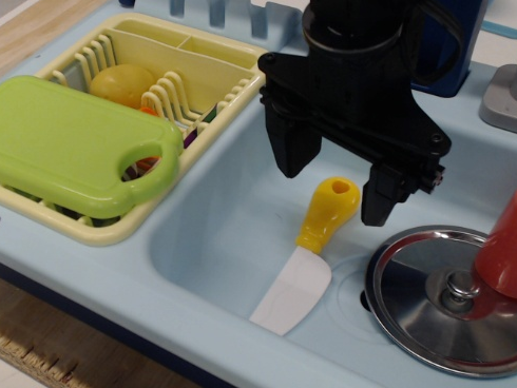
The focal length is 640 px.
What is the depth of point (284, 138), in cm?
32.5
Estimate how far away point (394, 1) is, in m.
0.231
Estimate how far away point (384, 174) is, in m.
0.285
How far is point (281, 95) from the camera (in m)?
0.318
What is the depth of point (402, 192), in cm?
29.6
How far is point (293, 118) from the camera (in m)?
0.319
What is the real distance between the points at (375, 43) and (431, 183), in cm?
7.2
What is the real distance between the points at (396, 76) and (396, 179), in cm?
4.6
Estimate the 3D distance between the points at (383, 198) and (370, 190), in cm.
0.7
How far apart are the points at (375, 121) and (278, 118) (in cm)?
5.3
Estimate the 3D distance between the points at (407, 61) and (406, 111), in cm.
2.3
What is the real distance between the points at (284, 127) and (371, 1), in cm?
9.4
